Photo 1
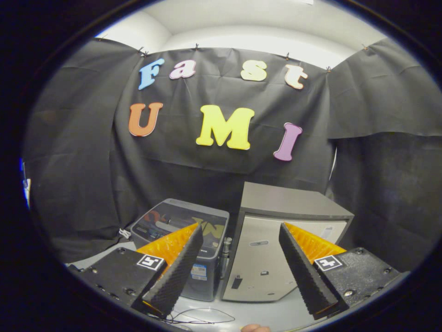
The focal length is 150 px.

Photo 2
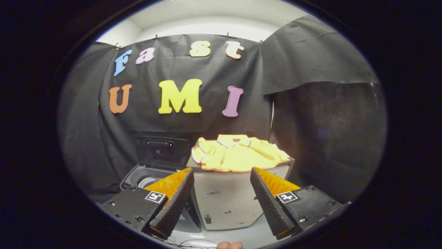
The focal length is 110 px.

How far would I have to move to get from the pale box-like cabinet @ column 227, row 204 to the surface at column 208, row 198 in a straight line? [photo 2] 9.2 cm
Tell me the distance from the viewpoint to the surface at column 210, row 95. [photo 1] 90.4 cm
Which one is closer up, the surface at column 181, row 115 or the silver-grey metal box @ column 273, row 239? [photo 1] The silver-grey metal box @ column 273, row 239
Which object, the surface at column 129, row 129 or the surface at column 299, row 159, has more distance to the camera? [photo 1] The surface at column 129, row 129
